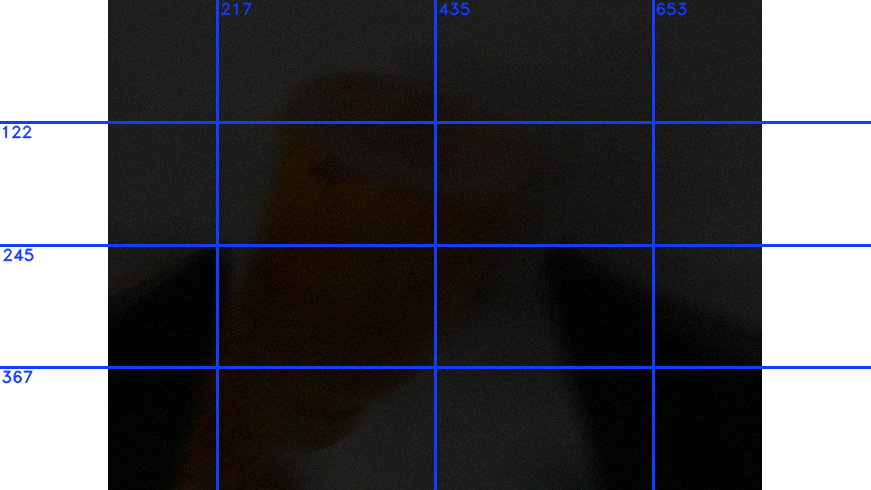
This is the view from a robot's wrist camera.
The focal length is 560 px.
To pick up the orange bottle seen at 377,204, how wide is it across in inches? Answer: ~2.2 inches
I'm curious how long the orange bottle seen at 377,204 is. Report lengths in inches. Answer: ~4.6 inches
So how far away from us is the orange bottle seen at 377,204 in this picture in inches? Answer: ~4.5 inches
